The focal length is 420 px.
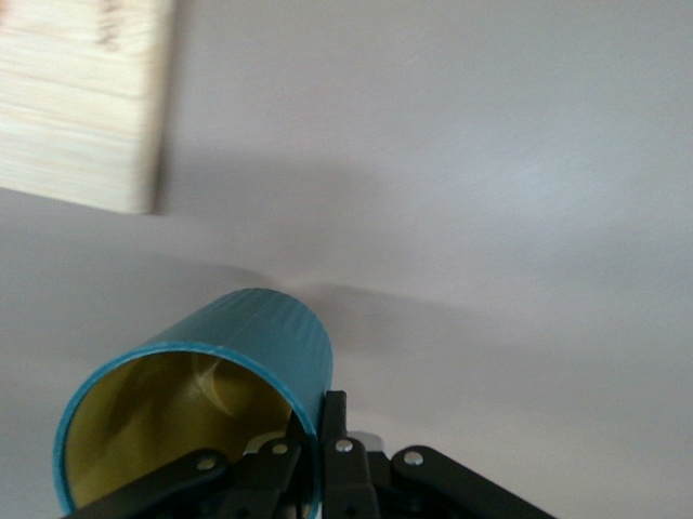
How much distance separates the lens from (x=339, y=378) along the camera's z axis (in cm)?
26.0

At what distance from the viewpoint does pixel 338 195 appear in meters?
0.24

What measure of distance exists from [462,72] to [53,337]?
29.5cm

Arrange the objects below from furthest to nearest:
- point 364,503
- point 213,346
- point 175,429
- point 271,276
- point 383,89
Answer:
point 271,276
point 383,89
point 175,429
point 213,346
point 364,503

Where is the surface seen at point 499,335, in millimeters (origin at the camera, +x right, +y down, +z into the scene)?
(91, 45, 252)

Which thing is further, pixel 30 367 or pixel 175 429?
pixel 30 367

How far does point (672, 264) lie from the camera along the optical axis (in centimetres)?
24.0

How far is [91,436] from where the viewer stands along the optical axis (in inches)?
5.67

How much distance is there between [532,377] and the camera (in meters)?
0.26

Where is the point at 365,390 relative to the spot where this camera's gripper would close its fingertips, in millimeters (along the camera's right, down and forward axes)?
(21, 21, 97)

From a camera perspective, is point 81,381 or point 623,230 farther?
point 81,381

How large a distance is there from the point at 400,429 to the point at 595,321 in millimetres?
135

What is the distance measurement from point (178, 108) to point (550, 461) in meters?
0.31

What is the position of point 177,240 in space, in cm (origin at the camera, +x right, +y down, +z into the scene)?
(-10.3, -1.2, 25.0)

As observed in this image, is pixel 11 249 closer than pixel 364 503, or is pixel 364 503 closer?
pixel 364 503

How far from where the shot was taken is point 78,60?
0.22 m

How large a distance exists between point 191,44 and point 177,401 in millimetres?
191

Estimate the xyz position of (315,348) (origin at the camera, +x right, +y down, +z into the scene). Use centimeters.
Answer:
(-1.5, 3.9, 18.6)

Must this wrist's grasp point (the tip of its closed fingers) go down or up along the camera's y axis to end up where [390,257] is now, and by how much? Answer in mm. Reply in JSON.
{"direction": "up", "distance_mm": 62}

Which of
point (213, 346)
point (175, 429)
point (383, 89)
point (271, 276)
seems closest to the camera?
point (213, 346)

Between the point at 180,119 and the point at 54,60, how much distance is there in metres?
0.07

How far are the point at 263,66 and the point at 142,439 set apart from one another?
0.20 metres

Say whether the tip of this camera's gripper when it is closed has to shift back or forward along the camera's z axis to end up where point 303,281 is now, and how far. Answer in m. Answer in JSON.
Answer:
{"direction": "forward", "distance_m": 0.088}

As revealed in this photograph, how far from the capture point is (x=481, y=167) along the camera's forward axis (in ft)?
0.77

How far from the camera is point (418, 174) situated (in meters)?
0.24

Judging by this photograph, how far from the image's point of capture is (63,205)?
25.0 centimetres

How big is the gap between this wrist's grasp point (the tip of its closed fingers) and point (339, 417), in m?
0.03
